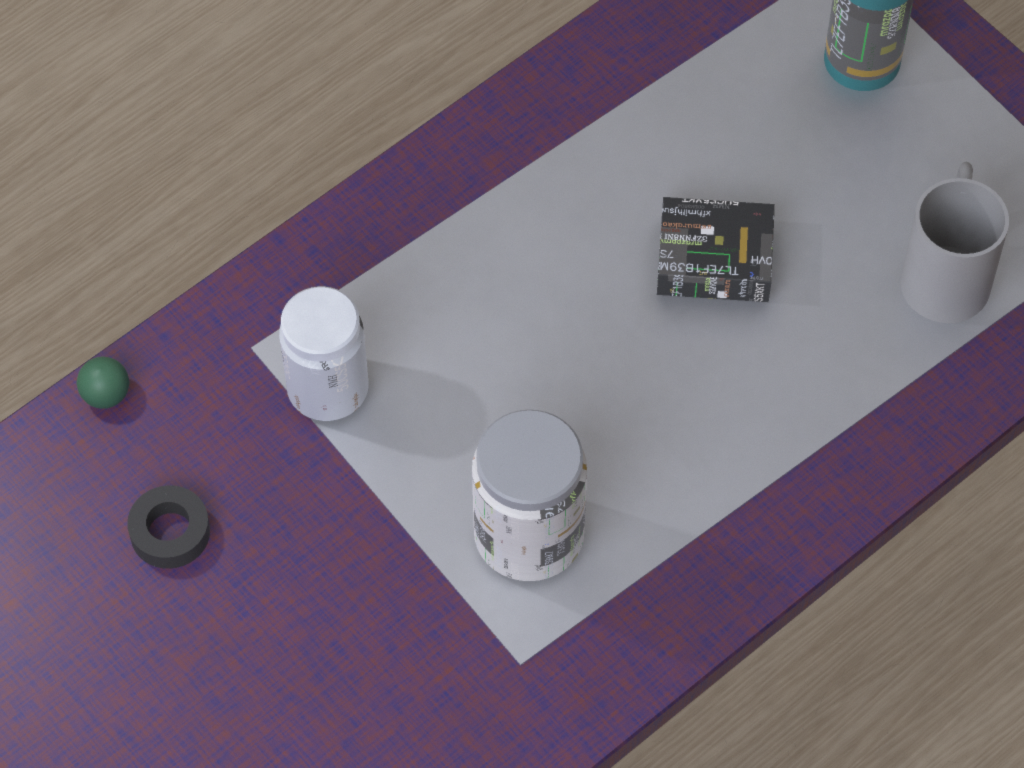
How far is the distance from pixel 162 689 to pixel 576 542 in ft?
1.045

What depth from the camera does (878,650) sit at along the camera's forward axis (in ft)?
10.218

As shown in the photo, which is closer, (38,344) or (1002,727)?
(1002,727)

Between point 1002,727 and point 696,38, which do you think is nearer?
point 696,38

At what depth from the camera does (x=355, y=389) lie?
2198mm

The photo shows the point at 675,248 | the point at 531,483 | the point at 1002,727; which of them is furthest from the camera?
the point at 1002,727

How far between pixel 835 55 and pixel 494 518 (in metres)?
0.524

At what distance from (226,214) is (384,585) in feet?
4.226

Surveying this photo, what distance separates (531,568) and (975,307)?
41.1cm

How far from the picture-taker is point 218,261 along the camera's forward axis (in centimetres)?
335.0

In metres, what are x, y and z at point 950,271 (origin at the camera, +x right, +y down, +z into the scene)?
(0.329, -0.084, 2.201)

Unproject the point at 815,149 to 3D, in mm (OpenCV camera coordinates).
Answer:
(243, -187, 2344)

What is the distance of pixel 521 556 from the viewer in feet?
6.950

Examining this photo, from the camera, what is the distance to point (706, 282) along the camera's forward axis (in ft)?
7.402

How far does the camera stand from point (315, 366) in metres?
2.149

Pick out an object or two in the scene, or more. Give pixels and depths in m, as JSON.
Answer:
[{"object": "jar", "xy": [324, 353], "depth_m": 2.135}, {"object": "ball", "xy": [103, 382], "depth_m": 2.202}]

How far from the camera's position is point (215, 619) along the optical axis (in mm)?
2149

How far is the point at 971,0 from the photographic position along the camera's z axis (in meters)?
3.525
